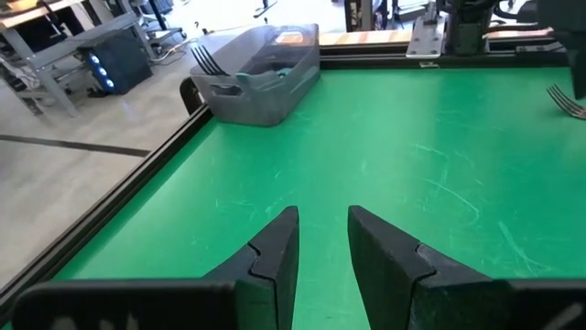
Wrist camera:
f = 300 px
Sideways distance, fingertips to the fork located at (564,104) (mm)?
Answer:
From here, 299 millimetres right.
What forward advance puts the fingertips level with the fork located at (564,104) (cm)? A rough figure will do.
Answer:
Around 25 centimetres forward.
